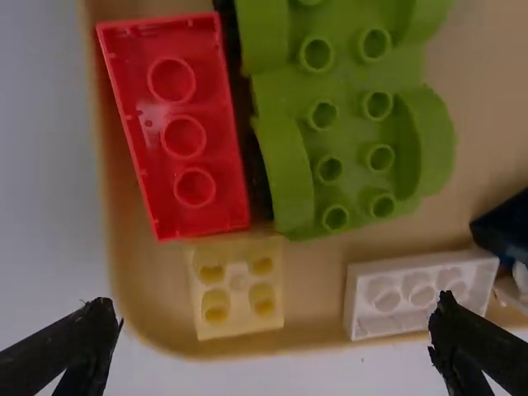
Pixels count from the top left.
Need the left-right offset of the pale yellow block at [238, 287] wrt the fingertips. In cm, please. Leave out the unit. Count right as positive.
-1.2
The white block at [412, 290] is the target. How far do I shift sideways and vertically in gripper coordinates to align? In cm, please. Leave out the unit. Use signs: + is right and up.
[6.1, -2.3]
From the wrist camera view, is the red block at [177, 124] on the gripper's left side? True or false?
true
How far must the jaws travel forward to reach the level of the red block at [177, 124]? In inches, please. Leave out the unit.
1.0
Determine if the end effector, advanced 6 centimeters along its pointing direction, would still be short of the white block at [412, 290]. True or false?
false
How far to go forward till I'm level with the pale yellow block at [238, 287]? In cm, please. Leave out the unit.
1.7
